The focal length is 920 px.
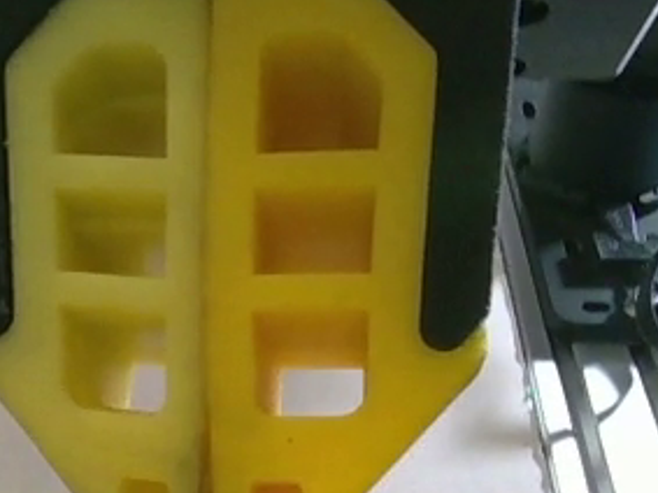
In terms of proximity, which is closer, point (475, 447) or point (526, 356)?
point (475, 447)

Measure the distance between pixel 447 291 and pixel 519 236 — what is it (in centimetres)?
34.7

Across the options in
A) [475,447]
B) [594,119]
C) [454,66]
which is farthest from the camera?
[594,119]

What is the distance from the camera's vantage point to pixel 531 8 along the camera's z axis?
124 mm

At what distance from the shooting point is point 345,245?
0.09m

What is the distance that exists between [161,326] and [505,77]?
0.122ft

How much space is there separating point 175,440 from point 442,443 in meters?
0.26

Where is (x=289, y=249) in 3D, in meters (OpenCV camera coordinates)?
(-0.004, 0.000, 0.088)

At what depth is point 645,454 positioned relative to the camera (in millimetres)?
336

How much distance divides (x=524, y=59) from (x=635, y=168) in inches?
11.42

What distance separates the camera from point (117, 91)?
0.284ft

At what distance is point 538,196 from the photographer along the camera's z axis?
1.402 feet

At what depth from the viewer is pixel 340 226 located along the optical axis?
0.283ft

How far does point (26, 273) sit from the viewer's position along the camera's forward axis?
0.274 feet

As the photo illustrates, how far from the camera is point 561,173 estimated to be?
0.42 metres

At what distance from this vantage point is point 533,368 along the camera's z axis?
1.198ft

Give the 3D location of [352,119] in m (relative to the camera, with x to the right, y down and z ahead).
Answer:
(0.002, -0.012, 0.088)

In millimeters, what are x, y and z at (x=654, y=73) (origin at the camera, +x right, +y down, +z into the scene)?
(119, -63, 373)

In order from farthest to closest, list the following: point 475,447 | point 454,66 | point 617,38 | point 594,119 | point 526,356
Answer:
point 594,119 → point 526,356 → point 475,447 → point 617,38 → point 454,66

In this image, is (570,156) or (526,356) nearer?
(526,356)

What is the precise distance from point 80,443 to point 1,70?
36 millimetres

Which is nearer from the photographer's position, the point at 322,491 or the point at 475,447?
the point at 322,491

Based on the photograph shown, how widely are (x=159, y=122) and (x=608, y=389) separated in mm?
303
